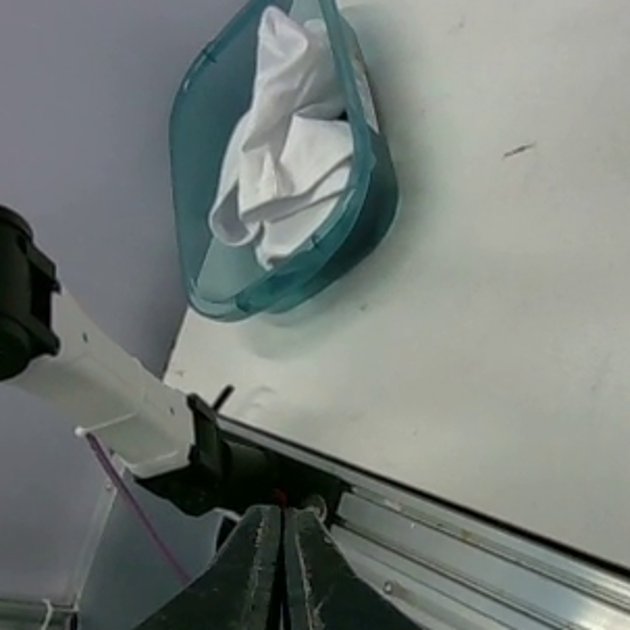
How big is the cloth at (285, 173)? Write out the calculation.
True size ≈ 22.3 cm
Edges: (262, 262), (324, 26)
Apparent size = √((324 - 262)² + (262 - 26)²) = 244 px
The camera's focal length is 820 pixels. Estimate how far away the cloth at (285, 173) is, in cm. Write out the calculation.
Distance = focal length × true size / apparent size = 820 × 22.3 / 244 = 74.9 cm
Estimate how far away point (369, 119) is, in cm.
72.5
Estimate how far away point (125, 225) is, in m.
0.964
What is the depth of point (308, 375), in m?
0.783
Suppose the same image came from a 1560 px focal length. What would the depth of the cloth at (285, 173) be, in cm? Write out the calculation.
Distance = focal length × true size / apparent size = 1560 × 22.3 / 244 = 142.6 cm
